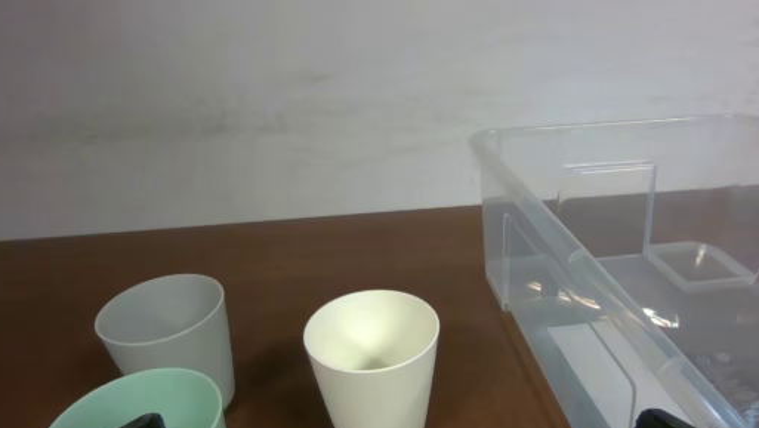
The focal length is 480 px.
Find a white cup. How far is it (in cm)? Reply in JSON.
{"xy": [370, 332], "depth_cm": 31.4}
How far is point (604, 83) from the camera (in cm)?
58.0
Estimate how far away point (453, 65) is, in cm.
55.5
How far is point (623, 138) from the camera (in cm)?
44.0
